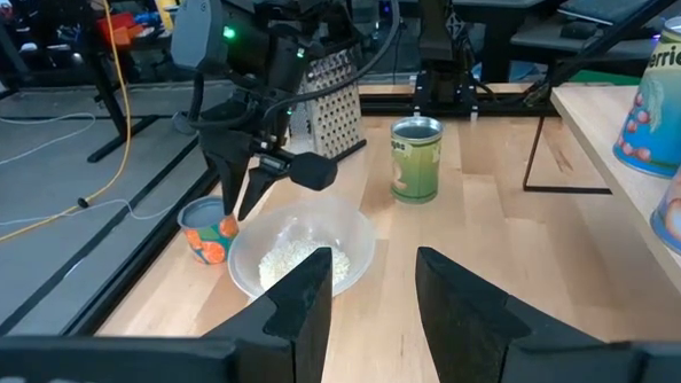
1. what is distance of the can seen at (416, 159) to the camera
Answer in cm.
approx. 47.3 centimeters
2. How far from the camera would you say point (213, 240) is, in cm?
approx. 43.8 centimeters
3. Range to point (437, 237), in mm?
approx. 453 millimeters
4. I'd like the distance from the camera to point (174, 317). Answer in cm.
approx. 39.1 centimeters
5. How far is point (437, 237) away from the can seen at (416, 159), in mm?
approx. 101 millimeters
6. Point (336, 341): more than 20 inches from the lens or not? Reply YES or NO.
NO
